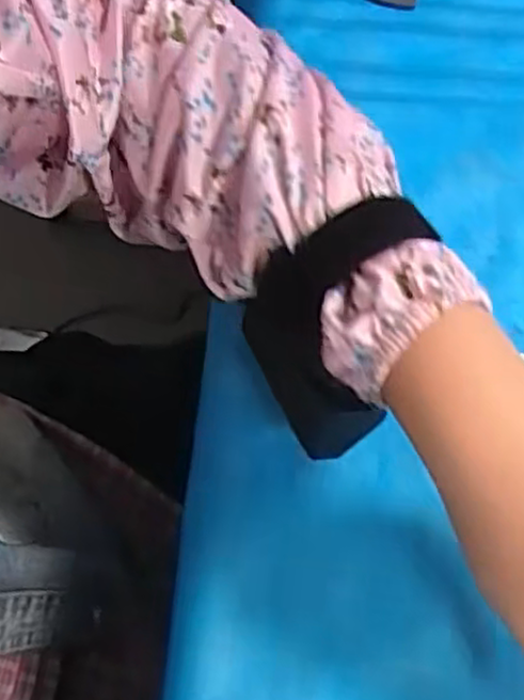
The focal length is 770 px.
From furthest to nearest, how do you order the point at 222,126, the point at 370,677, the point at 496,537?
the point at 370,677 → the point at 222,126 → the point at 496,537

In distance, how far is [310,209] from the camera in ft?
0.828

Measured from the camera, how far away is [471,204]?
1.261 feet

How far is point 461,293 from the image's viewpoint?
0.243m

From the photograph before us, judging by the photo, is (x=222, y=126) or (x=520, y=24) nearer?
(x=222, y=126)

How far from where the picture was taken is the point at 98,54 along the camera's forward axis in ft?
0.852

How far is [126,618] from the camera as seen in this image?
1.528ft

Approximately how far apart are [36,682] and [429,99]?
1.210ft

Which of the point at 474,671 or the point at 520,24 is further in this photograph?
the point at 520,24

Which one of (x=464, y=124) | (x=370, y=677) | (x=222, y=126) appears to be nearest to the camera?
(x=222, y=126)

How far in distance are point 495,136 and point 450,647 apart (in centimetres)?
26.2

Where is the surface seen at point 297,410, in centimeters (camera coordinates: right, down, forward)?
(1.4, 2.4, 30.4)

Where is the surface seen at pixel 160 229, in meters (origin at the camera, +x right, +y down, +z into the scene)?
(-0.039, -0.046, 0.301)

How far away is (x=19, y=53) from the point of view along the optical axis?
235 millimetres

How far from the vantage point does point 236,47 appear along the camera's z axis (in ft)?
0.864

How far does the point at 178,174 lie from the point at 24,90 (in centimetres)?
5.4

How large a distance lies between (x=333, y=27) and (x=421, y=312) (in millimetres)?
256

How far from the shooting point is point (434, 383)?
23.2cm

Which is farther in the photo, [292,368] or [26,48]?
[292,368]

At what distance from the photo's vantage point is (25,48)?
0.236 m

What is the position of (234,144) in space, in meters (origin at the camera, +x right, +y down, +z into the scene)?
(-0.009, -0.067, 0.256)

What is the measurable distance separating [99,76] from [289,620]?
0.686 feet

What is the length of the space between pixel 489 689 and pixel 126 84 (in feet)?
0.824
